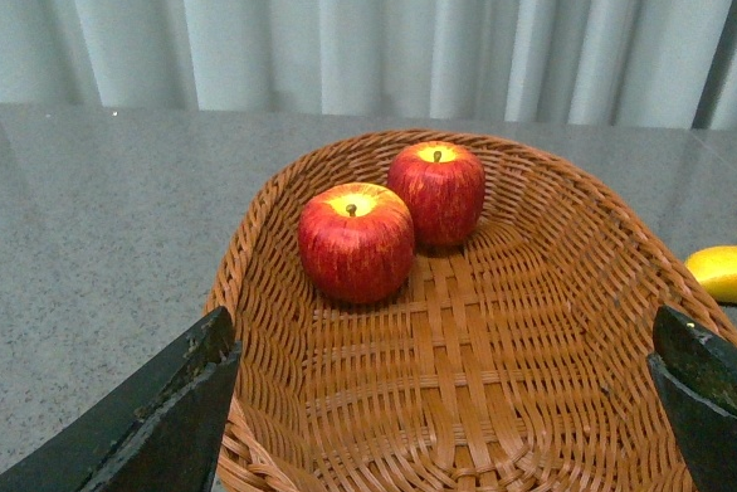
To land the fingertips on the wicker basket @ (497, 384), translate the gripper 4.8 centimeters right, 14.2 centimeters down and 10.4 centimeters forward.
Depth-wise, along the approach, the apple @ (355, 227) lies in front of the fingers by 16.1 centimeters.
To line the gripper up with the apple @ (355, 227), it needs to move 2.8 centimeters left.
